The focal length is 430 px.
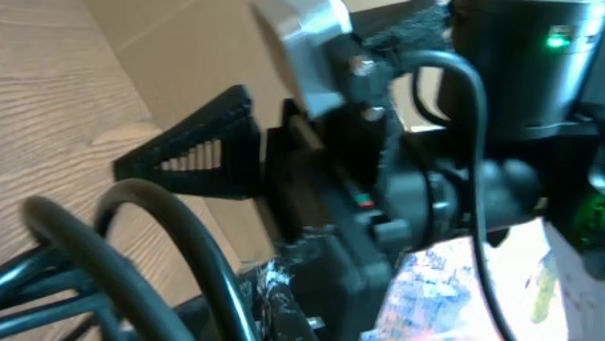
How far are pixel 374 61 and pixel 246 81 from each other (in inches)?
28.95

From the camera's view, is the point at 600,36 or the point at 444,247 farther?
the point at 444,247

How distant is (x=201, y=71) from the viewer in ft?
2.791

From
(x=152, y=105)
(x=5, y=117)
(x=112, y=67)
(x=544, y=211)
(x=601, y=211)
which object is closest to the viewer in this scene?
(x=601, y=211)

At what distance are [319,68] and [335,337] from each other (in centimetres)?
9.1

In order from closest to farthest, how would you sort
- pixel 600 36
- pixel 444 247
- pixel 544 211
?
pixel 600 36
pixel 544 211
pixel 444 247

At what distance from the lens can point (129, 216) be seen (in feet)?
2.135

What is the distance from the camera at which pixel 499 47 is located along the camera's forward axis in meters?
0.183

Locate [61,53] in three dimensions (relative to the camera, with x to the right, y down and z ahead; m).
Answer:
(-0.396, -0.191, 0.668)

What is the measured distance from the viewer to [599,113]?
210 mm

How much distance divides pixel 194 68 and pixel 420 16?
2.518 feet

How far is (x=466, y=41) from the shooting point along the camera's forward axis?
0.625 ft

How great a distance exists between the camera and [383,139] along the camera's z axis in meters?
0.164

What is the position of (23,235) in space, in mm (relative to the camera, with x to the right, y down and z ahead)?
(-305, 71, 449)

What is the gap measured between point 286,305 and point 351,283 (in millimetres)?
62

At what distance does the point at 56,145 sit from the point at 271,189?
0.462m

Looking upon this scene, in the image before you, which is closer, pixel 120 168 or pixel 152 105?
pixel 120 168

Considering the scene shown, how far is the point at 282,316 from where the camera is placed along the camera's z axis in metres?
0.076

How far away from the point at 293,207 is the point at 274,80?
684 mm

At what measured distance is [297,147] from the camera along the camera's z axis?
212 mm

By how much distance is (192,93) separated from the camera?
86.3 cm

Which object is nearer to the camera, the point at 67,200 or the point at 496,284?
the point at 67,200

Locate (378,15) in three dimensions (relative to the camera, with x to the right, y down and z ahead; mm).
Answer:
(25, -53, 146)
